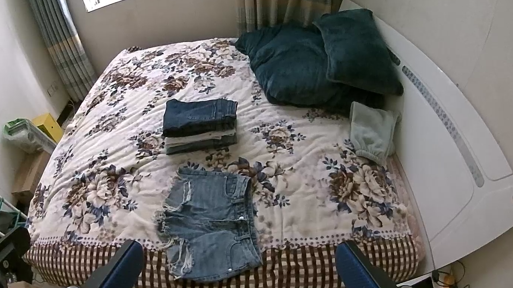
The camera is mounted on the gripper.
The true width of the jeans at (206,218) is 13.7 inches.
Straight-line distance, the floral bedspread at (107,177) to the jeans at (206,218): 20.7 inches.
